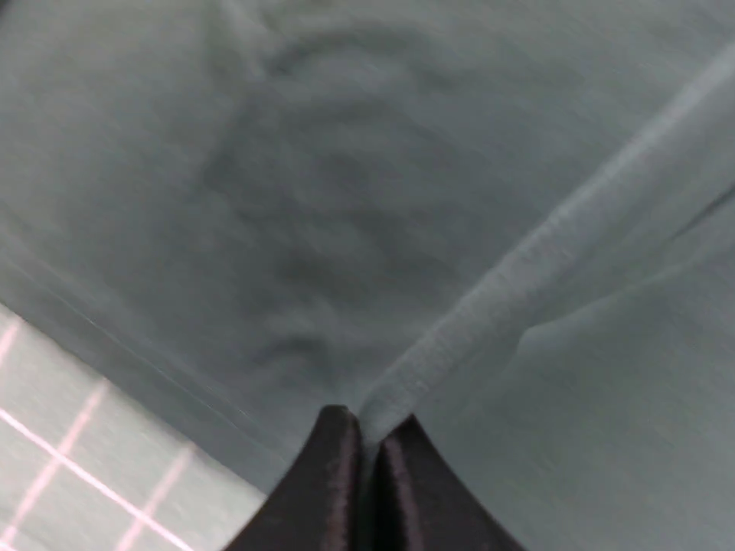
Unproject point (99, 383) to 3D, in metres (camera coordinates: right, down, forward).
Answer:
(-0.101, 0.040, 0.258)

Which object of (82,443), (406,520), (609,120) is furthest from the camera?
(82,443)

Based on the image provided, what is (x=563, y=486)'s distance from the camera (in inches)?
9.71

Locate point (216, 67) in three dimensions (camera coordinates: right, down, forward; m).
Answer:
(-0.052, -0.071, 0.236)

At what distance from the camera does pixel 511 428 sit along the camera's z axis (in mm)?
246

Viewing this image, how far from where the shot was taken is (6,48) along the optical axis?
0.792 feet

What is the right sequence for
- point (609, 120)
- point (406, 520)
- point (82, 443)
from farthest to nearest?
point (82, 443), point (609, 120), point (406, 520)

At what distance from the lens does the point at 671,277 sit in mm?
234

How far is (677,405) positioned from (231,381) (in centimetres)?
15.6

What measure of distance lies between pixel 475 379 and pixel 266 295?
0.262ft

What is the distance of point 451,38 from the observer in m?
0.23

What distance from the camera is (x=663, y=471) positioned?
24.3 cm

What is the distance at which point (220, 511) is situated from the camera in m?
0.26

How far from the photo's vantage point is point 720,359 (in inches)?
9.27

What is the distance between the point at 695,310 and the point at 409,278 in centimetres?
9.6

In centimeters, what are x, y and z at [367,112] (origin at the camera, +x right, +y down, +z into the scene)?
(0.0, -5.5, 23.5)

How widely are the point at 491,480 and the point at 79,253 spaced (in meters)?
0.17

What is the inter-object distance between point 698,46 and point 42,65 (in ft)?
0.72

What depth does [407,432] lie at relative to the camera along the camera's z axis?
0.10 meters

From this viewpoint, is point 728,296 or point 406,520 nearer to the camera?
point 406,520

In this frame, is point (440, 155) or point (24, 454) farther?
point (24, 454)
